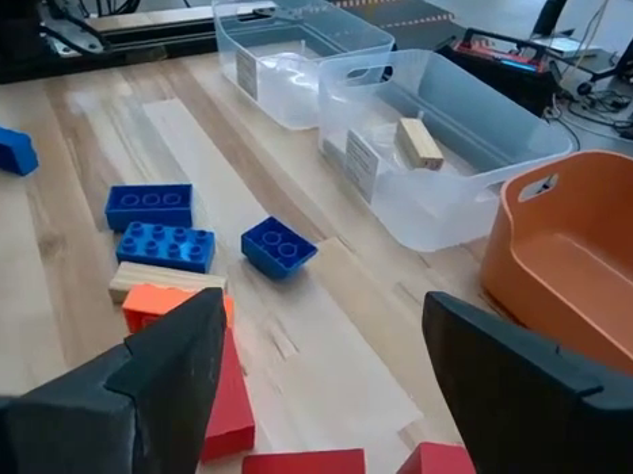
how much do i slide the jaws over and up or down so they're lined up on the red block near column 231, row 432
Use mm. Return JSON. Positive means right and up. -> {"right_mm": -39, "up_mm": -114}
How far is the orange studded block near column 149, row 302 displaced sideways from the gripper fingers in mm? Return JSON. Positive means right. -> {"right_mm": -94}
Forward gap along the approach axis between gripper tips and the orange studded block near column 149, row 302 in mm? Return JSON. -> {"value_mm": 139}
Robot, how far forward along the tool axis is the red block near column 231, row 432 from your fingertips in mm? Return JSON. -> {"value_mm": 74}
